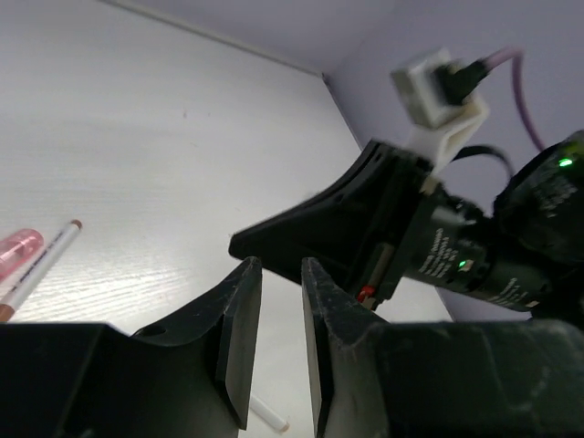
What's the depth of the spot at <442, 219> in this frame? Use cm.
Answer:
20.7 centimeters.
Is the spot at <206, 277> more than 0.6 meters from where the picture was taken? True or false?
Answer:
false
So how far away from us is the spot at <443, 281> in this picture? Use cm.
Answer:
Close to 21.8 centimeters.
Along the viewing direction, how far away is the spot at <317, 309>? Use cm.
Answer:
Roughly 8.9 centimeters from the viewpoint.
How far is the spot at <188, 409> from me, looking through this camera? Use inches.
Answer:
2.5 inches.
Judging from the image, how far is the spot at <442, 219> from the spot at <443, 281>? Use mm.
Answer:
approx 40 millimeters
